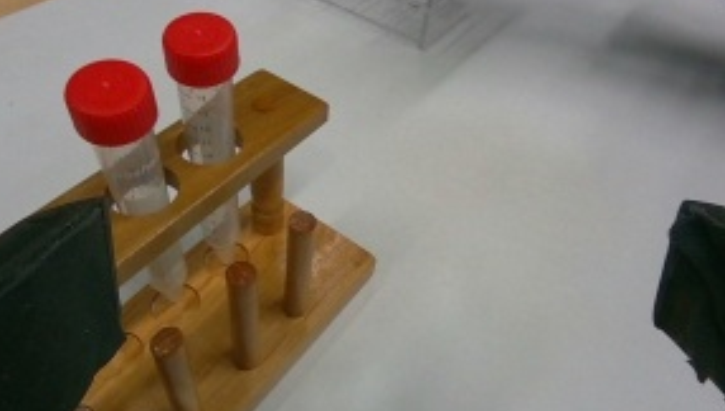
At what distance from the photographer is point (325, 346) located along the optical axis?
23.6 centimetres

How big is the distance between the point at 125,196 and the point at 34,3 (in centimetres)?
36.8

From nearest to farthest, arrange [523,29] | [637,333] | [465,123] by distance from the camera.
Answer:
[637,333] → [465,123] → [523,29]

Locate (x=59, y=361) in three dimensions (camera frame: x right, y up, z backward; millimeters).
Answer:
(-39, -20, -68)

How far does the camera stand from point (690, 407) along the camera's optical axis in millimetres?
237

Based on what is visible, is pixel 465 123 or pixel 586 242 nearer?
pixel 586 242

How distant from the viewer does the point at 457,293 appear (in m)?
0.263

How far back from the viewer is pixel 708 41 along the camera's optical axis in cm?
45.3

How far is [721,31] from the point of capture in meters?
0.466

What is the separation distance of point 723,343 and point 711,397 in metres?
0.203

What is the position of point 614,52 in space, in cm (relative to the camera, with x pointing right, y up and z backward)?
(19.1, 11.7, -42.7)

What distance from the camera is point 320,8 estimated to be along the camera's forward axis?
16.69 inches

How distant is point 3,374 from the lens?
58 millimetres

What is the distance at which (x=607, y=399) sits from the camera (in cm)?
23.5

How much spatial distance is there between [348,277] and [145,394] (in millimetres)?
94

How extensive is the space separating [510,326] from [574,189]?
0.106m

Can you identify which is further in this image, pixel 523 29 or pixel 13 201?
pixel 523 29
